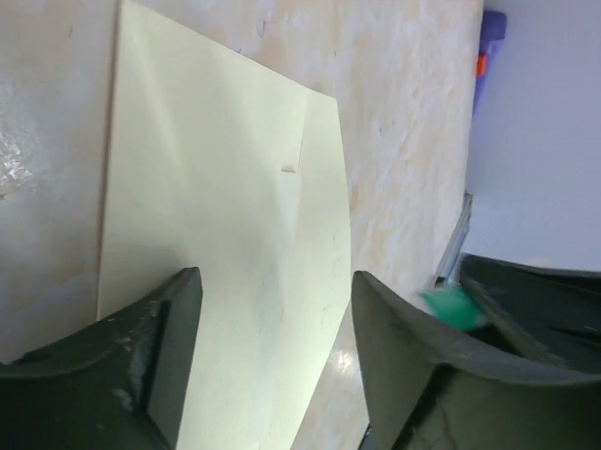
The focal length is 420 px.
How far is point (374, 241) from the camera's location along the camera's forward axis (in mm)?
337

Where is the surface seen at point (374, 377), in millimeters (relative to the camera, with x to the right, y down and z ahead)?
(21, 45, 123)

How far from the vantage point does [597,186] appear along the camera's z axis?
675mm

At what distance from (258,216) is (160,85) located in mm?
75

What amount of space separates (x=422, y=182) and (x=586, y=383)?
1.375 ft

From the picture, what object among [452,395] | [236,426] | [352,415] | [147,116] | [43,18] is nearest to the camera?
[452,395]

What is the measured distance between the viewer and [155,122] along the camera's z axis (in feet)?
0.41

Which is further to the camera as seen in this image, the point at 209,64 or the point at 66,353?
the point at 209,64

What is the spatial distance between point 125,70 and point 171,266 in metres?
0.06

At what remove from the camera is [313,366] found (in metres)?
0.27

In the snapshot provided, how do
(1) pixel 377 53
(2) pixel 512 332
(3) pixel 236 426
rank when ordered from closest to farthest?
(2) pixel 512 332, (3) pixel 236 426, (1) pixel 377 53

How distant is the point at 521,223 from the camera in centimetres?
76.8

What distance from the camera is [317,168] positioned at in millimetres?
226

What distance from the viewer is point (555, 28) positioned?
59.0cm

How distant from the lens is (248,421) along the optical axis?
8.25 inches

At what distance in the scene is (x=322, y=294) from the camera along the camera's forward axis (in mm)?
262

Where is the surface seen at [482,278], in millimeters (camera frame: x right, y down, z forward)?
(68, 20, 163)

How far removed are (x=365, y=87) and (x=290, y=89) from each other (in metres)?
0.09

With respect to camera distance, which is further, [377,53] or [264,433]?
[377,53]

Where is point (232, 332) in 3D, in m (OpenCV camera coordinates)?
(-0.030, 0.047, 0.182)

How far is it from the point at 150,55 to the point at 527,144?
0.70m

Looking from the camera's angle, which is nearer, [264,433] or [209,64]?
[209,64]

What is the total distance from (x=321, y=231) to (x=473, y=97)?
0.49 metres
